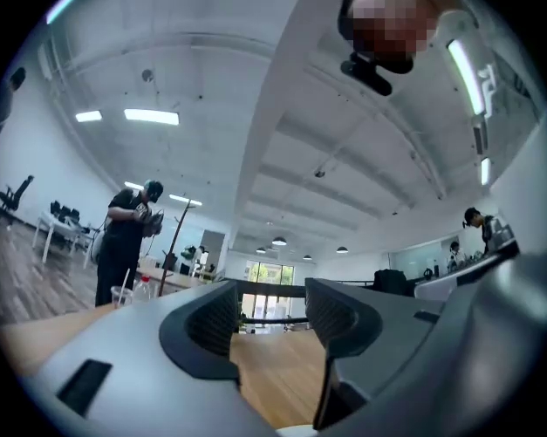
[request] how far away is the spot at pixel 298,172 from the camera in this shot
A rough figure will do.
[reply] 350cm
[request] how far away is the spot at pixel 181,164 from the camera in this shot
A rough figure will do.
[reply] 353cm
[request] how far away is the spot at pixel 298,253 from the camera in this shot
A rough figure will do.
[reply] 682cm
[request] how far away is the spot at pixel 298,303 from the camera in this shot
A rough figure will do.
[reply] 535cm
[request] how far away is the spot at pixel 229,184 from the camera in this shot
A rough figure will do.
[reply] 428cm
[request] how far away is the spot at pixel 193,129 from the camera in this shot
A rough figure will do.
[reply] 243cm
